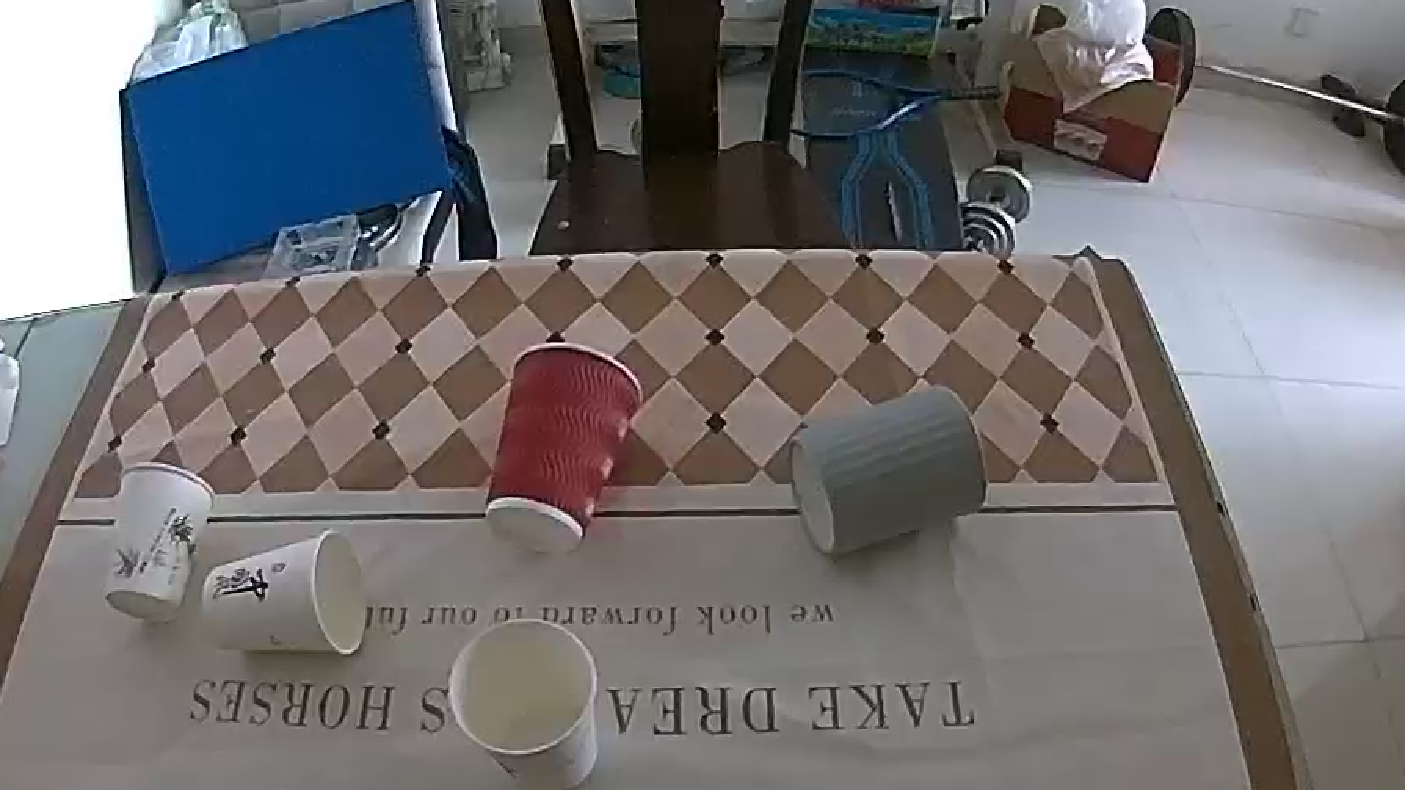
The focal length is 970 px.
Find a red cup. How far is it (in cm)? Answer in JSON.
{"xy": [573, 402], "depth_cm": 58.5}
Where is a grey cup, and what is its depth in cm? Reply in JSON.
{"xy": [903, 464], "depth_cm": 56.0}
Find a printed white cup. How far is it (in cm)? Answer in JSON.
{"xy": [163, 507], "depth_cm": 55.2}
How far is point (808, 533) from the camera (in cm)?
62.1
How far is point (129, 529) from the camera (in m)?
0.541
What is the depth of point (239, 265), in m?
1.181
